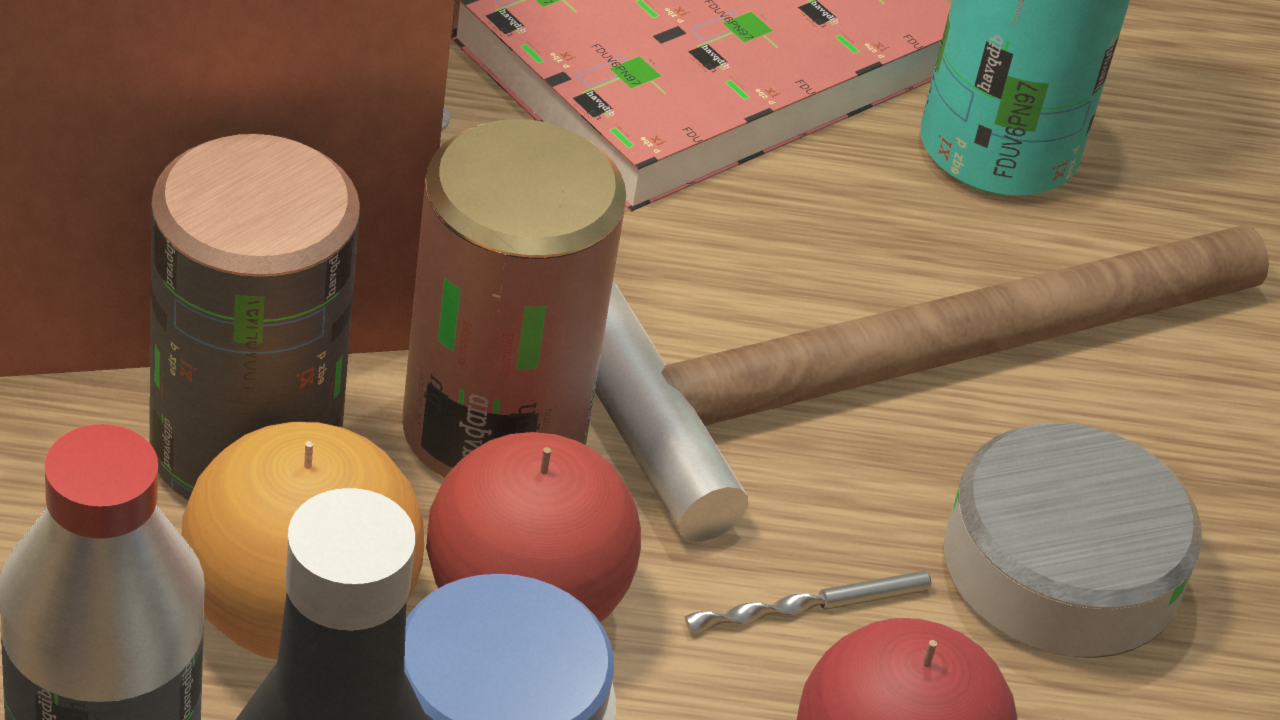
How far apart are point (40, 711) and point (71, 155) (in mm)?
219

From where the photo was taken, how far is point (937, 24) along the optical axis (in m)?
1.197

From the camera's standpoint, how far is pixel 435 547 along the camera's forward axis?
940mm

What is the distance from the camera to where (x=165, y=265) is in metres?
0.921

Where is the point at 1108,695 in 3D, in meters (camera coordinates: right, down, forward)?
(0.159, 0.114, 0.983)

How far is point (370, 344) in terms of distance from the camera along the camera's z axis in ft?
3.447

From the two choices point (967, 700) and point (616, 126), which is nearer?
point (967, 700)

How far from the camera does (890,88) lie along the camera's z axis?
1.192 meters

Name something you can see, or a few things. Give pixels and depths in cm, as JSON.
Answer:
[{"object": "can", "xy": [247, 296], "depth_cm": 91.2}]

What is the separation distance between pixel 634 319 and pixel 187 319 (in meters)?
0.188

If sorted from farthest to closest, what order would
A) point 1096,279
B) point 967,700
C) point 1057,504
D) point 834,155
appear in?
point 834,155 → point 1096,279 → point 1057,504 → point 967,700

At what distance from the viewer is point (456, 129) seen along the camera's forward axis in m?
1.147

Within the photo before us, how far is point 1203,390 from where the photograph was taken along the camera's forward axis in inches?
43.11

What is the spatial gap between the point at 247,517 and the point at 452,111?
11.62 inches

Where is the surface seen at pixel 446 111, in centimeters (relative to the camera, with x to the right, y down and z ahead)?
(-7.7, -9.9, 115.1)

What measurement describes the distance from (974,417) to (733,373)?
0.321 ft

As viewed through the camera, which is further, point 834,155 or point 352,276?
point 834,155

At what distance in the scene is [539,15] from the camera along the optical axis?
1168mm
